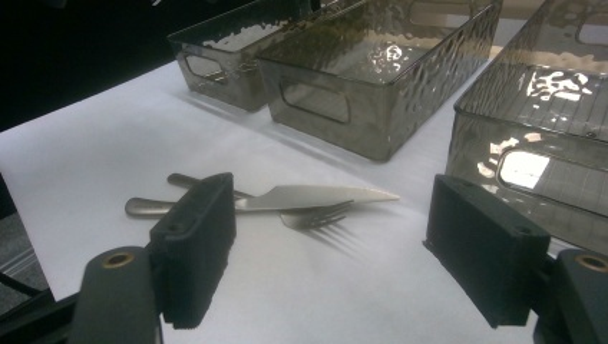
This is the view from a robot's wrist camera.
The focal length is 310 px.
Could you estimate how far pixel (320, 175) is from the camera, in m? 0.279 metres
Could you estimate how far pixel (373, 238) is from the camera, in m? 0.221 metres
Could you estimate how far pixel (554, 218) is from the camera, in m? 0.189 metres
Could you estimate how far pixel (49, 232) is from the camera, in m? 0.272 metres
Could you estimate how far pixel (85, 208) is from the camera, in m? 0.290 metres
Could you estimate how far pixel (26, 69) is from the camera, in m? 0.568 metres
